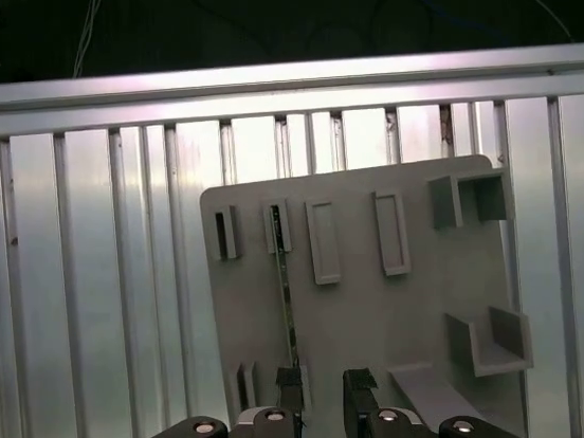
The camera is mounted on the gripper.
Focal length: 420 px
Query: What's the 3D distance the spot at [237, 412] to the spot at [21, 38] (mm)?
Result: 1272 mm
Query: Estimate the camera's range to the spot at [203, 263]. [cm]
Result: 30.0 cm
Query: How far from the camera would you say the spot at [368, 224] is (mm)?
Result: 293 mm
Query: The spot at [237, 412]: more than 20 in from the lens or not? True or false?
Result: False
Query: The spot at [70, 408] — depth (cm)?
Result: 29.9 cm
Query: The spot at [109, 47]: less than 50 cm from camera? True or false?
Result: False
